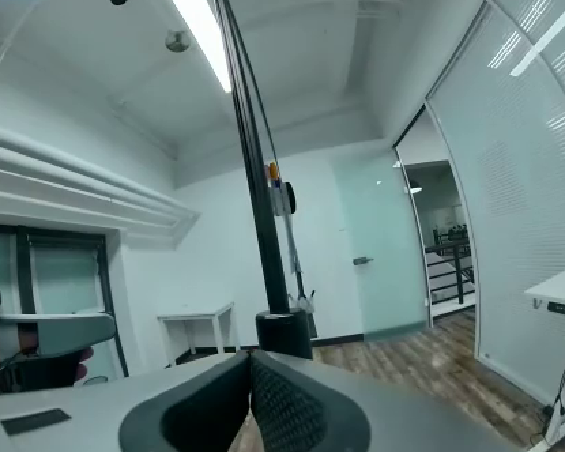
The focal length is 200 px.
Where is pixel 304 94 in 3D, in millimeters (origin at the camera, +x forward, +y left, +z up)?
(2945, -376, 1999)

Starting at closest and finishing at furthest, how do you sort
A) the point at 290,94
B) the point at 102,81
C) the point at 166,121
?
the point at 102,81, the point at 166,121, the point at 290,94

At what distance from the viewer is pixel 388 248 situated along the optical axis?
8.075 feet

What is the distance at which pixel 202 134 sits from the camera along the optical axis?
307.1 cm

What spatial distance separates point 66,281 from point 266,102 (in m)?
3.400

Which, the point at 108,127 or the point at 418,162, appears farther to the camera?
the point at 418,162

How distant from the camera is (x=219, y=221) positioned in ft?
9.146

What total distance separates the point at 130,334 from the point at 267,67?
352.0 cm

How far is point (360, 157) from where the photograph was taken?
268.0 centimetres

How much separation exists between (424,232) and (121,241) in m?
3.678

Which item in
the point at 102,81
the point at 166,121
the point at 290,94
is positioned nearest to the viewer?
the point at 102,81

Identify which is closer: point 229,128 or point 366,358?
point 366,358

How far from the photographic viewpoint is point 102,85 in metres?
1.559

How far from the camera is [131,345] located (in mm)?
1609

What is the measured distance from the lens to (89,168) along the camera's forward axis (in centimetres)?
109.1

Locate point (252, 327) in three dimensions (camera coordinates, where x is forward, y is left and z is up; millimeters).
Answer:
(2531, 375, -1358)

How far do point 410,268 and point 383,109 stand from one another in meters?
2.094

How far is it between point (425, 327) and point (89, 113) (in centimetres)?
466.5

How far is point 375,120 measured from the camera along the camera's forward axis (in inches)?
111.35

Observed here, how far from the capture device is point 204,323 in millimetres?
2607

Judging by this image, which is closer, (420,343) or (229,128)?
(420,343)

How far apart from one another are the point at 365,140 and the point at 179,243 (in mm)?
3019

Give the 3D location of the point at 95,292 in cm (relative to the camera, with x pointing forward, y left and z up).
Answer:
(159.4, 198.8, -67.5)
